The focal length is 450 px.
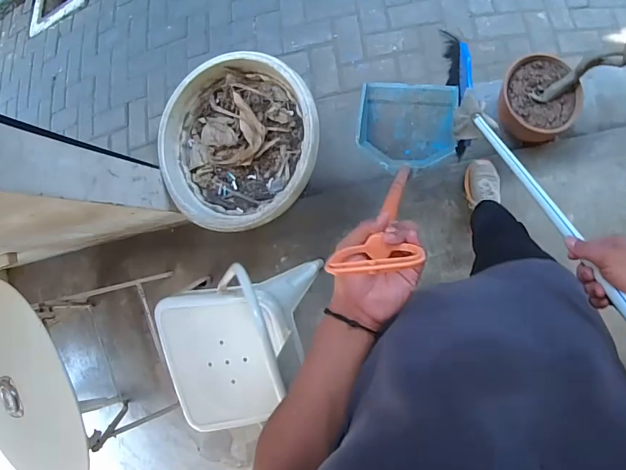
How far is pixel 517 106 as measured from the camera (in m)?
1.168

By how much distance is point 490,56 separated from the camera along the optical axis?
1488 mm

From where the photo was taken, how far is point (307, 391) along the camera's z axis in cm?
43.9

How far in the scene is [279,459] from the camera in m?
0.396

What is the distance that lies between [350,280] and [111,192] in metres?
0.788

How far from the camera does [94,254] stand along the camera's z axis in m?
1.788

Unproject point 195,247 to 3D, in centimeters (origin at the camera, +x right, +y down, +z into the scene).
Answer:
(-42.1, 5.1, 154.2)

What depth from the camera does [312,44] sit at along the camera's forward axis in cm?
163.7

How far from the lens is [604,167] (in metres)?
1.238

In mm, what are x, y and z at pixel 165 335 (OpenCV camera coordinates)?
(-396, 259, 1098)

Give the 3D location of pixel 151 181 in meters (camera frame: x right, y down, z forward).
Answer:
(-0.474, -0.138, 1.215)

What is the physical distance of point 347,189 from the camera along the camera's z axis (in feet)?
5.038

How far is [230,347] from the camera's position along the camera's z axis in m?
1.064
